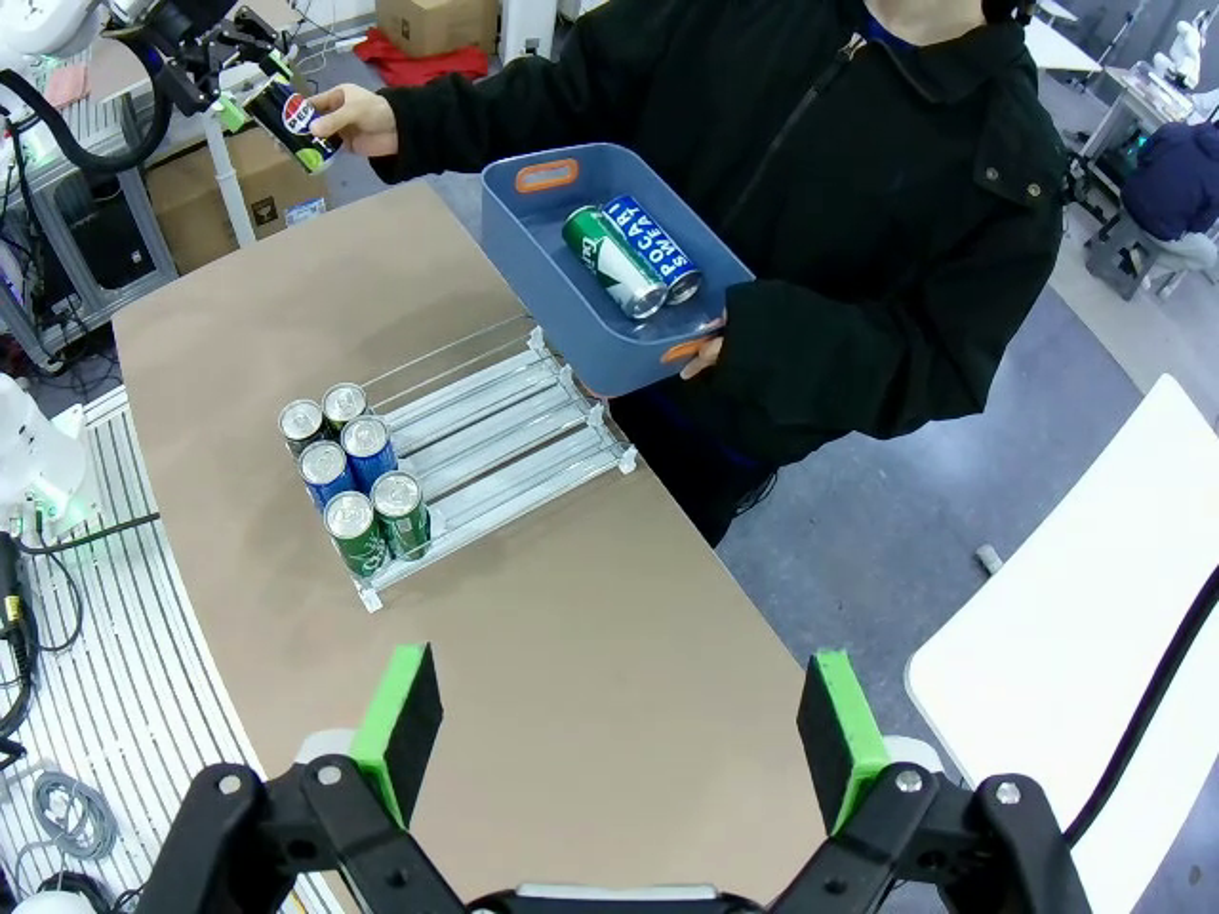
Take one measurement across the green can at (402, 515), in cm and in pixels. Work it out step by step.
Physical size ≈ 4.7 cm
Edge pixels: (382, 523), (425, 507)
Apparent size = sqrt((425 - 382)^2 + (523 - 507)^2) = 46 px
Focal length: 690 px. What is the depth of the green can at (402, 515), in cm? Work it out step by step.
Depth = focal length * physical size / apparent size = 690 * 4.7 / 46 = 70.5 cm
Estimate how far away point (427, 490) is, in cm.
82.6
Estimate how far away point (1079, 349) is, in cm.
252.1
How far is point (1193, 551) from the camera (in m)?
0.976
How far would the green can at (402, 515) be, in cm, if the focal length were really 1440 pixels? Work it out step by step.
Depth = focal length * physical size / apparent size = 1440 * 4.7 / 46 = 147.1 cm
